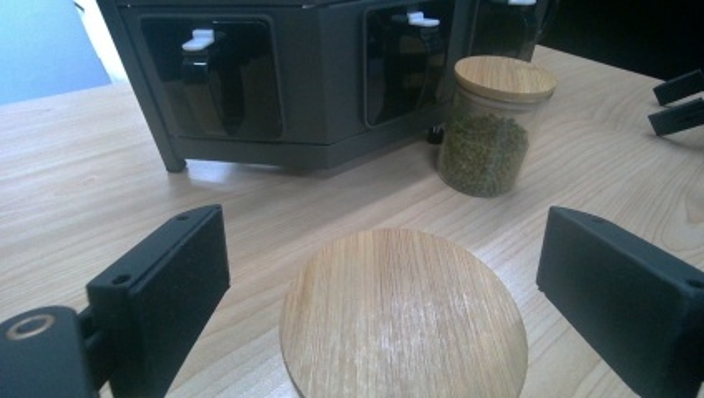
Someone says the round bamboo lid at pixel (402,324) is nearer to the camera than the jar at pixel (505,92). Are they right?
yes

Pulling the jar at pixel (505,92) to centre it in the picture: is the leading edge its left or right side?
left

